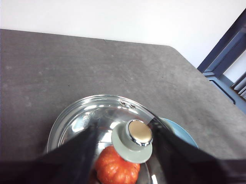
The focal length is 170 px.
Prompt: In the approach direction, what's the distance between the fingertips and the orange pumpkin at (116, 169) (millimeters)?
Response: 117 mm

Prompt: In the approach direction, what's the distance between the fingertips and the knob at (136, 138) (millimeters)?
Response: 94 mm

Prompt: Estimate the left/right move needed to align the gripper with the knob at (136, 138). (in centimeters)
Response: right: 1.5 cm

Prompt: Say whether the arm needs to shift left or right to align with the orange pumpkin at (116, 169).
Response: left

